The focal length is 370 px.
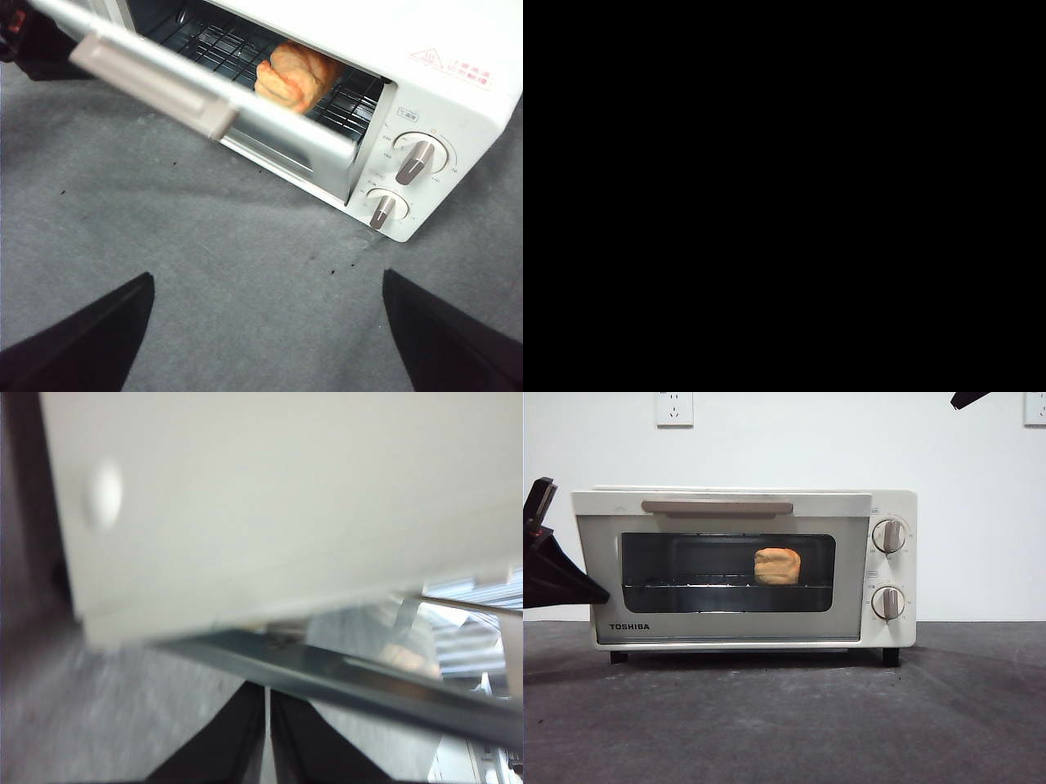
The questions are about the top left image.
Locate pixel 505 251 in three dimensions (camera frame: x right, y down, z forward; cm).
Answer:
(24.4, 5.8, 38.0)

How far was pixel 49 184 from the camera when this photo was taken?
1.345 ft

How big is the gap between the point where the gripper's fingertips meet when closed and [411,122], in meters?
0.16

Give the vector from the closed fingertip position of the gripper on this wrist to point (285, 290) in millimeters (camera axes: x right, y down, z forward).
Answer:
(16, 64, 233)

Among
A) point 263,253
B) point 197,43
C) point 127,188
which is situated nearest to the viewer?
point 263,253

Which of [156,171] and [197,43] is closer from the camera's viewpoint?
[156,171]

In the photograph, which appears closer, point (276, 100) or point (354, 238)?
point (276, 100)

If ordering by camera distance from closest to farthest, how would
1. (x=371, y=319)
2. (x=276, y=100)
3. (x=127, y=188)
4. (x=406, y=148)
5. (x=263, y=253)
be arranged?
(x=406, y=148) → (x=276, y=100) → (x=371, y=319) → (x=263, y=253) → (x=127, y=188)

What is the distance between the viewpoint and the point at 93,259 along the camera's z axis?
1.211 ft

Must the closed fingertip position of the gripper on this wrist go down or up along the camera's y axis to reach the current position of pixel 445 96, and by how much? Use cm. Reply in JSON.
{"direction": "up", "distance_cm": 8.5}

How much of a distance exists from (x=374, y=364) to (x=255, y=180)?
0.22 metres

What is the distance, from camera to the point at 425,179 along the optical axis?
0.861 feet

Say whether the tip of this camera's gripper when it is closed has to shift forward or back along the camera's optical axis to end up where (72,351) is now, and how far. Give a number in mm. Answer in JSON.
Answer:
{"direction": "back", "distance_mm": 44}

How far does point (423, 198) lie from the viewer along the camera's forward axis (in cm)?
28.0

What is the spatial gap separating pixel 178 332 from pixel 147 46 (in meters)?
0.24

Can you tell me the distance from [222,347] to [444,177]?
0.23 m

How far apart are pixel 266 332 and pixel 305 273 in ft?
0.22

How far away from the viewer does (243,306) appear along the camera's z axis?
34.9 centimetres

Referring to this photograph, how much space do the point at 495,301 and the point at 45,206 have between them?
466 millimetres

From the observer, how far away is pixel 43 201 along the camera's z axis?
1.310 ft

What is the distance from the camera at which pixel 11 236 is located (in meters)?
0.38

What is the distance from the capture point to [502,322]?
13.58 inches

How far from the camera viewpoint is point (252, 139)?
369mm

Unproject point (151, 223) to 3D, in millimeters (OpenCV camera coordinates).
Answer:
(-124, 30, 390)

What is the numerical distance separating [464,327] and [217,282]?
29.7 centimetres

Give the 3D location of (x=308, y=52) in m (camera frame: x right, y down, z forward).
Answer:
(0.032, -0.114, 0.296)

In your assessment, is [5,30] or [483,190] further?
[483,190]
